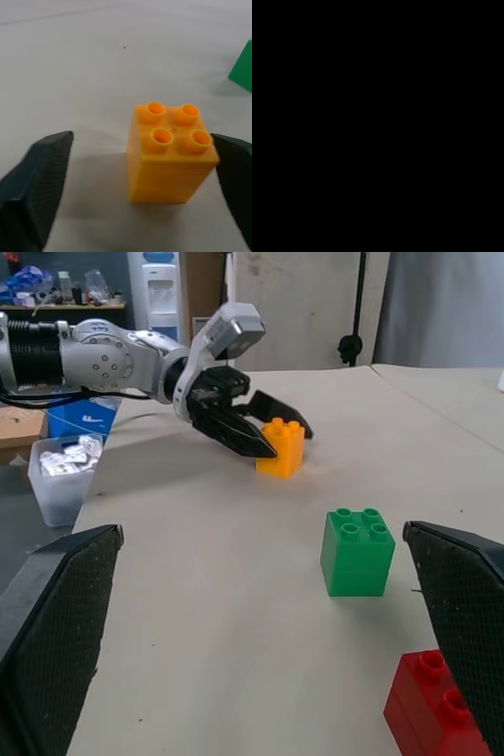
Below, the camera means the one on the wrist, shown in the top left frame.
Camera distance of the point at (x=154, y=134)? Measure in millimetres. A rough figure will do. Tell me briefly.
Close to 78 mm.
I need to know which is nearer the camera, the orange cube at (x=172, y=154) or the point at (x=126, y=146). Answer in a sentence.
Pretty sure it's the orange cube at (x=172, y=154).
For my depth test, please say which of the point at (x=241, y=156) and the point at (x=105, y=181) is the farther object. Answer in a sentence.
The more distant is the point at (x=105, y=181).
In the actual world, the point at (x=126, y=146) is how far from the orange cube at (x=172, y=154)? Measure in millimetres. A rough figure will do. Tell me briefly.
42 mm or so.
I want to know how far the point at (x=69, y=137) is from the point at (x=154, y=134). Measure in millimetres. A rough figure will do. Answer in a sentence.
My estimate is 40 mm.
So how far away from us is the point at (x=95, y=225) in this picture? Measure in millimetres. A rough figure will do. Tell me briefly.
Approximately 87 mm.
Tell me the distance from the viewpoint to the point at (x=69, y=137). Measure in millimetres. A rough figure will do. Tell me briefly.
Looks like 94 mm.
